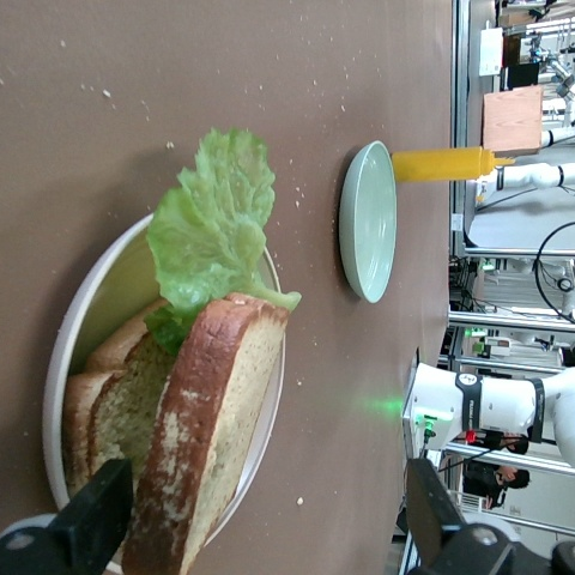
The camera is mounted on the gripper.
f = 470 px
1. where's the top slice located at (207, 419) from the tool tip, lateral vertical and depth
2.1 centimetres left, 2.1 centimetres up and 0.8 centimetres back in the gripper frame.
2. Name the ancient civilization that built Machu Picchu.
The Inca
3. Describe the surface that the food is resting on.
A brown tabletop scattered with crumbs
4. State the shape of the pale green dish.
Round and shallow
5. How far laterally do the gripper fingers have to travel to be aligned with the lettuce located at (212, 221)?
From here, 2.9 centimetres left.
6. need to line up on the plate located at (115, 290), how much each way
You'd go 7.7 centimetres left and 5.8 centimetres up.
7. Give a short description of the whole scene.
The view is turned on its side and shows a brown table with bread slices and a lettuce leaf on a large dish, next to a smaller pale green dish and a yellow squeeze bottle. Black gripper parts show at the edge of the view. White robot arms, metal frames and people can be seen in the background.
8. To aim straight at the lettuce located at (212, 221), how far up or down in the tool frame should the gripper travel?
I'd say 9.0 centimetres up.
